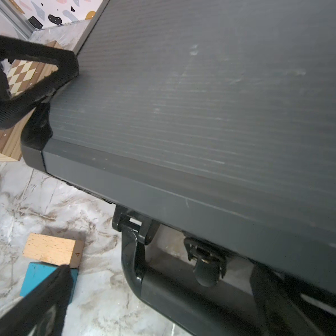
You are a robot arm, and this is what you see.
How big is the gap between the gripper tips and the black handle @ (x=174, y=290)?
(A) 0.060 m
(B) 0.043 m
A
